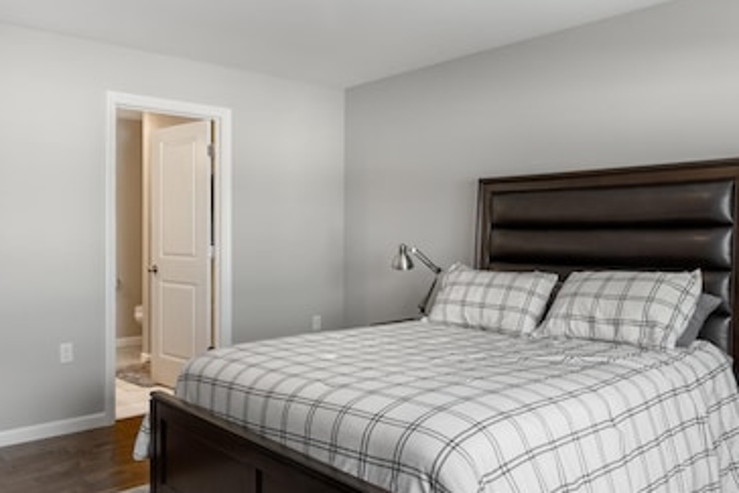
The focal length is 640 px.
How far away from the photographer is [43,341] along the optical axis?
376 centimetres

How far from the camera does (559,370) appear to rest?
235 cm

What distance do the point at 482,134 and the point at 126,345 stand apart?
444cm

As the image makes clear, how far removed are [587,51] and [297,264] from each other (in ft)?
8.43

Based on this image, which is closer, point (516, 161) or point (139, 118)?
point (516, 161)

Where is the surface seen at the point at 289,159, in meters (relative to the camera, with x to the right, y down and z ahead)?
(-0.64, -0.68, 5.05)

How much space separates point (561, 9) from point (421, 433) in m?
2.74

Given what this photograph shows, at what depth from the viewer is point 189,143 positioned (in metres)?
4.86

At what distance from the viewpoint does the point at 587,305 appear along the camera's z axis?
10.3 feet

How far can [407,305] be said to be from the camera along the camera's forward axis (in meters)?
4.92

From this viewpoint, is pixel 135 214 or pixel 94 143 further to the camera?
pixel 135 214

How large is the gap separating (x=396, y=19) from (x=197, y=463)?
260cm

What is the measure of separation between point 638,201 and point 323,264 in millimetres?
2617

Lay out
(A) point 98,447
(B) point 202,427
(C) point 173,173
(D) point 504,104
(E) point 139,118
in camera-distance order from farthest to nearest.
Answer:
(E) point 139,118 > (C) point 173,173 > (D) point 504,104 > (A) point 98,447 > (B) point 202,427

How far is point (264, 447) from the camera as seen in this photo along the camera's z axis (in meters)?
2.00

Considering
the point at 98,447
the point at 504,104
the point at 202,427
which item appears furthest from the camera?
the point at 504,104

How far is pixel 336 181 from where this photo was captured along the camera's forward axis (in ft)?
17.7

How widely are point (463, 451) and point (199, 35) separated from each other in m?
3.16

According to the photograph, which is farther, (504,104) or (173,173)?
(173,173)

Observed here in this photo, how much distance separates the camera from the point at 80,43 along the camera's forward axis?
3.91 meters

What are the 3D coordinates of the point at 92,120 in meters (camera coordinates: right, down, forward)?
(-1.74, -0.78, 3.96)

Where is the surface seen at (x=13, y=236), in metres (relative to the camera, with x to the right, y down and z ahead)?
(-2.09, -0.06, 3.65)

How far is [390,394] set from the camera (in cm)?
195
